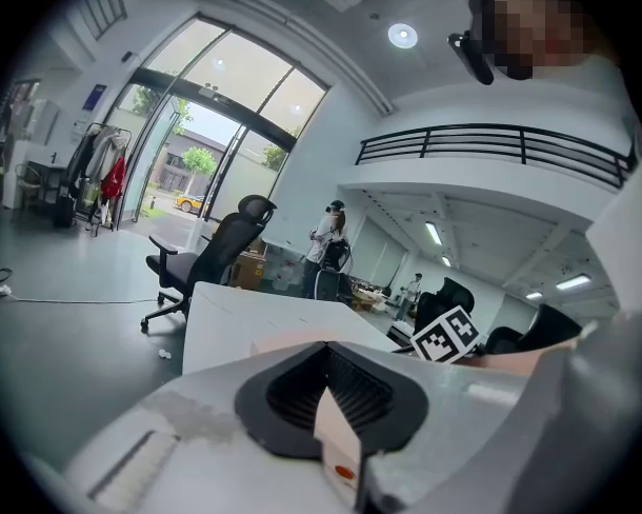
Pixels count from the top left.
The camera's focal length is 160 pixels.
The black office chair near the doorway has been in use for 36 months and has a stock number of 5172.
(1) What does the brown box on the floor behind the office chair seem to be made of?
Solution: It seems to be made of cardboard.
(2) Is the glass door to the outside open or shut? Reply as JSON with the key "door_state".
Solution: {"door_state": "open"}
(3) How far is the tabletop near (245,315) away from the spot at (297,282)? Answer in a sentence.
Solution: The distance from the tabletop near (245,315) to the spot at (297,282) is 2.40 meters.
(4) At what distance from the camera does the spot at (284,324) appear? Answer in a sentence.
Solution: The depth of the spot at (284,324) is 0.42 meters.
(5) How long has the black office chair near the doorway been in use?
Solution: 36 months
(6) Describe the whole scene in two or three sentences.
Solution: A tilted wide-angle view shows a bright room with white walls, a grey floor, office chairs and a curved balcony with a black railing. Tall windows and a doorway look out on a tree and a yellow vehicle, and clothes hang on a rack nearby. A black ribbed part of the gripper is in the foreground, and people are standing further back.
